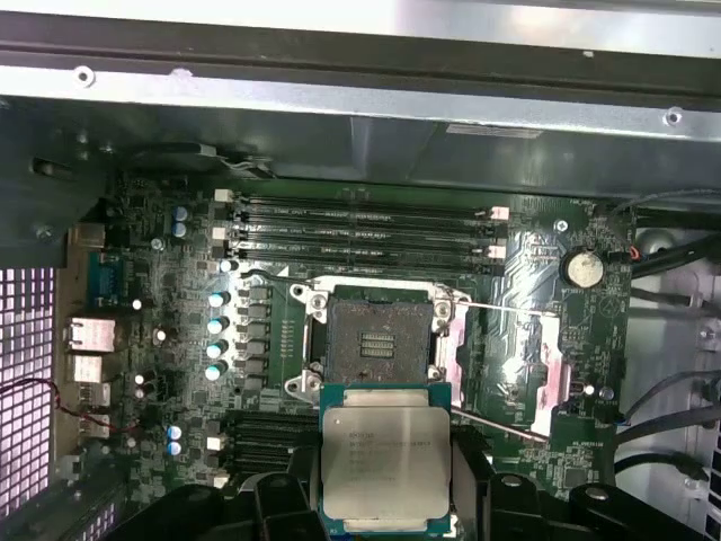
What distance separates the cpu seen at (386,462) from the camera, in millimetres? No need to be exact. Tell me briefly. 149 mm from the camera.
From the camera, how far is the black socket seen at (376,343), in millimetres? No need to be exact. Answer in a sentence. I'd say 255 mm.
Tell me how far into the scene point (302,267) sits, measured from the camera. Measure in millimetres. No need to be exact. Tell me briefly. 255 mm, roughly.
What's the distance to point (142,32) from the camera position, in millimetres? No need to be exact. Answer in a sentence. I'd estimate 102 mm.
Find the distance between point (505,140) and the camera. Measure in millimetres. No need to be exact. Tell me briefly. Estimated at 154 mm.
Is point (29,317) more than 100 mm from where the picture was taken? yes
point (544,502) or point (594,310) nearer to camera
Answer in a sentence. Point (544,502) is closer to the camera.
